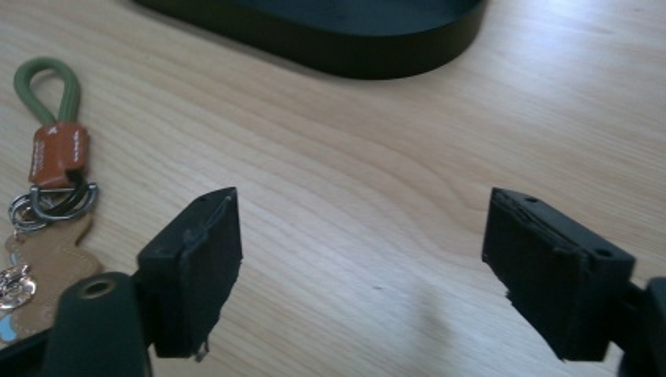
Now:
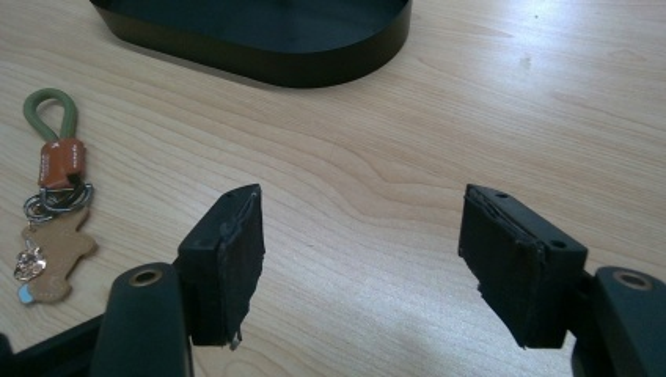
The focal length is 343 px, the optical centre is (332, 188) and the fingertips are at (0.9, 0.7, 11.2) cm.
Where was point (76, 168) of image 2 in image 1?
[77, 163]
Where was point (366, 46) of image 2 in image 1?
[440, 34]
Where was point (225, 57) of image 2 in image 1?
[264, 34]
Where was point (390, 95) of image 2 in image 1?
[465, 95]
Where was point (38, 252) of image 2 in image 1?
[26, 271]
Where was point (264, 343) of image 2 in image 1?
out of view
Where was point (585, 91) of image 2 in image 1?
out of view
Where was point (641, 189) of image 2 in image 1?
out of view
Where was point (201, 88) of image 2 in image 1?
[233, 70]
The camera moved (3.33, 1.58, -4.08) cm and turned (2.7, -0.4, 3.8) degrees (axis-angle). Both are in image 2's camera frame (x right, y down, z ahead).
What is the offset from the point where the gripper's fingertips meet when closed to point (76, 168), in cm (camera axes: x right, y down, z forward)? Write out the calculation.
Same point in image 1: (77, 163)
Lens distortion: small
Without the rotation = (77, 163) rotated by (-2.7, 0.4, -3.8) degrees = (80, 196)
Disparity in y = 196 − 168 = 28 px
Pixels from centre = 196 − 188 = 8 px
Depth = (focal length × move down − pixels from centre × move ahead) ÷ disparity = (343 × 1.58 − 8 × (-4.08)) ÷ 28 = (541.94 − (-32.64)) ÷ 28 = 574.58 ÷ 28 = 20.5 cm
Right of the camera ≈ -15.5 cm
Down from the camera ≈ -1.2 cm
Offset = (right, down, depth) − fingertips = (-15.5, -1.2, 20.5) − (0.9, 0.7, 11.2) = (-16.4, -1.9, 9.3) cm
Would the fingertips close on that exact spot? no
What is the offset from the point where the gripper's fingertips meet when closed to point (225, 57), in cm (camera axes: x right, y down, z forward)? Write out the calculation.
Same point in image 1: (264, 34)
Lens distortion: small
Without the rotation = (264, 34) rotated by (-2.7, 0.4, -3.8) degrees = (258, 58)
Disparity in x = 258 − 225 = 33 px
Pixels from centre = 258 − 332 = -74 px
Depth = (focal length × move right − pixels from centre × move ahead) ÷ disparity = (343 × 3.33 − (-74) × (-4.08)) ÷ 33 = (1142.19 − 301.92) ÷ 33 = 840.27 ÷ 33 = 25.5 cm
Right of the camera = (x − centre x) × depth ÷ focal length = (225 − 332) × 25.5 ÷ 343 = -8.0 cm
Down from the camera = (y − centre y) × depth ÷ focal length = (57 − 188) × 25.5 ÷ 343 = -9.7 cm
Offset = (right, down, depth) − fingertips = (-8.0, -9.7, 25.5) − (0.9, 0.7, 11.2) = (-8.9, -10.4, 14.3) cm
Would the fingertips close on that exact spot? no
